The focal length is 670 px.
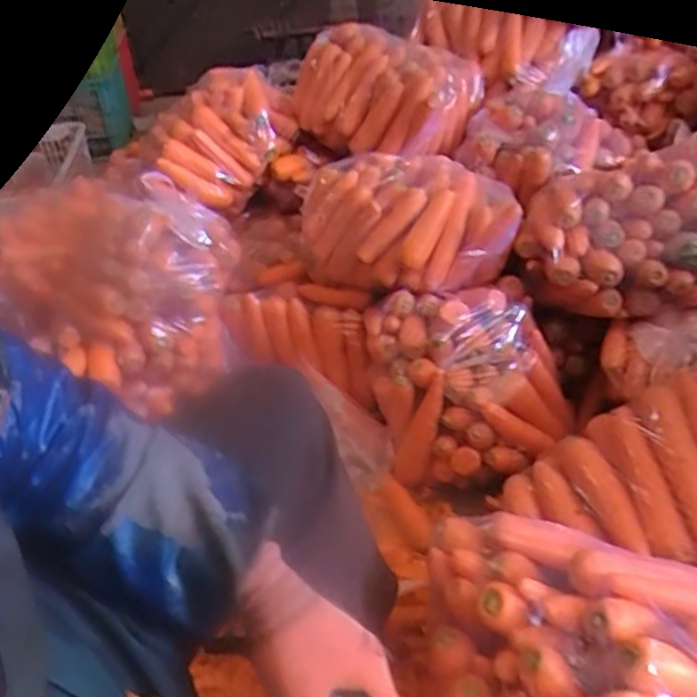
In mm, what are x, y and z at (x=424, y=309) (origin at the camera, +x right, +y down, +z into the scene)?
(126, -64, 1108)

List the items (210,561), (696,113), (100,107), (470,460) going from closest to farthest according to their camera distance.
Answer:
(210,561), (470,460), (696,113), (100,107)

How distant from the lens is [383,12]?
1.56 m

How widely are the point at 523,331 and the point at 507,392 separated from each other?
0.395 ft

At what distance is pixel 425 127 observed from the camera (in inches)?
46.34

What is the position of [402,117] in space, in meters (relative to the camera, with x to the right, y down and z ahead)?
(0.096, -0.413, 1.194)

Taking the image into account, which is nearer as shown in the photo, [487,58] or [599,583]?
[599,583]

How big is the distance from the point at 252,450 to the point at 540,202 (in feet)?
2.80

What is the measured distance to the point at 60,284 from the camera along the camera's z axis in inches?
46.82

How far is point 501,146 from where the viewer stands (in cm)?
125.7

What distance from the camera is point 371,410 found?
115.6cm

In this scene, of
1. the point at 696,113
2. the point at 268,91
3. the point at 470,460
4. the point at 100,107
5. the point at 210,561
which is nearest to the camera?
the point at 210,561

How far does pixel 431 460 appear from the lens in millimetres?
1126

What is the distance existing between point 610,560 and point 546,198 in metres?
0.77

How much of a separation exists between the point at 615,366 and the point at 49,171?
4.800ft

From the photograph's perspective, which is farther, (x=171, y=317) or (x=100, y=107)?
(x=100, y=107)

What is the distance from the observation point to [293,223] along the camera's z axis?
120.8 centimetres

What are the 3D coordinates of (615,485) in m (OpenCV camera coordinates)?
(0.351, 0.181, 0.879)

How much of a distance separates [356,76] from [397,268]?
1.230 ft

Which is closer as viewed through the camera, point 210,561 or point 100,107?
point 210,561

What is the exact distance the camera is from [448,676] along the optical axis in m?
0.65

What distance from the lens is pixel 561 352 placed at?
128.1 cm

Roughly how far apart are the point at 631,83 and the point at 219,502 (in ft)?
3.87
